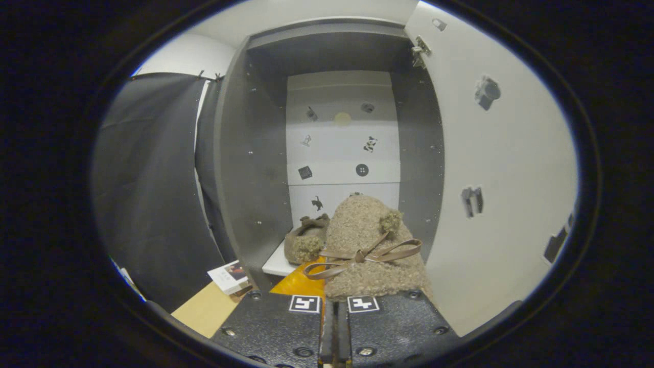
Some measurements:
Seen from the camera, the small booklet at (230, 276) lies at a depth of 47 cm.
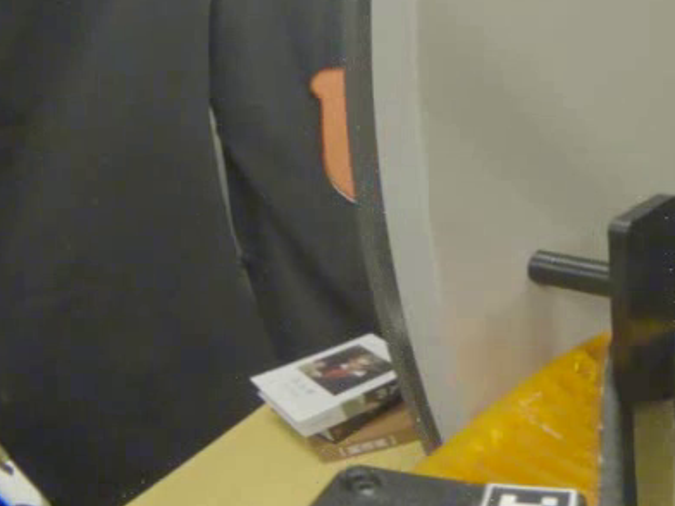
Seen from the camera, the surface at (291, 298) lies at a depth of 130 cm.
